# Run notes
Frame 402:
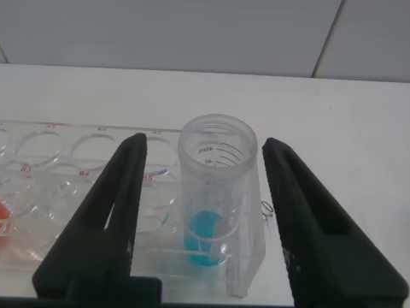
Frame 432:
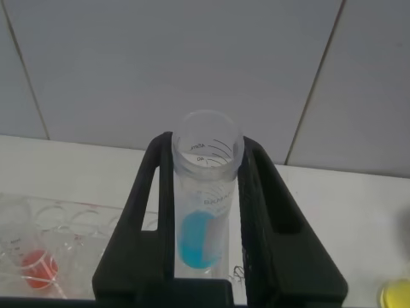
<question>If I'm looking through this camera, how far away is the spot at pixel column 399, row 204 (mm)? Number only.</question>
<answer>406</answer>
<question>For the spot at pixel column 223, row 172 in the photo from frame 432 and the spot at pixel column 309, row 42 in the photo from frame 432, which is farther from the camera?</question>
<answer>spot at pixel column 309, row 42 in the photo from frame 432</answer>
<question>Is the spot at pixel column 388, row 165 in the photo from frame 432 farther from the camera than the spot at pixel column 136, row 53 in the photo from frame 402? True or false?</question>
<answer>true</answer>
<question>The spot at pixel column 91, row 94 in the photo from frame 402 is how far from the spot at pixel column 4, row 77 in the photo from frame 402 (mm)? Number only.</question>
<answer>122</answer>
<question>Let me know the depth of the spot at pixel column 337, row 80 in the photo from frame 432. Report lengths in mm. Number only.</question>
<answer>360</answer>
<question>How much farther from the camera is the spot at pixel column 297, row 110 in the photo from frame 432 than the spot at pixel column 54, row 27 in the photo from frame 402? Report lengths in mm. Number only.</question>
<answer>82</answer>
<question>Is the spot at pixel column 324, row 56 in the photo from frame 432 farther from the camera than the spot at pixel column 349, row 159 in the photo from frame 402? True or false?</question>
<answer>true</answer>
